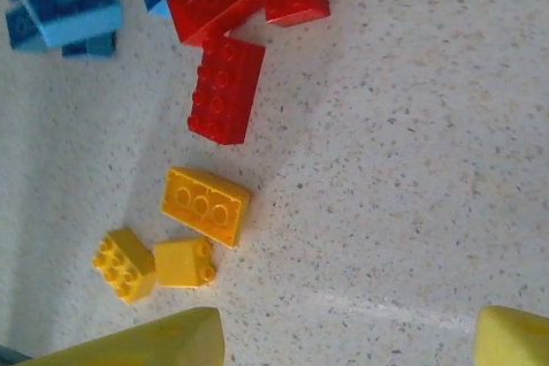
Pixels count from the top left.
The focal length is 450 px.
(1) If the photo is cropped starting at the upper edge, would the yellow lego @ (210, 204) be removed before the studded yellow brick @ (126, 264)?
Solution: Yes
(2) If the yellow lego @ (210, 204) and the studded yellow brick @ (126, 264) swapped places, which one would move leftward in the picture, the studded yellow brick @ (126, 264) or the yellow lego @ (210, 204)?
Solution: The yellow lego
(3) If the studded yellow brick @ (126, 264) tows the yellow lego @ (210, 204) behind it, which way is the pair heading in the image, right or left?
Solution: Left
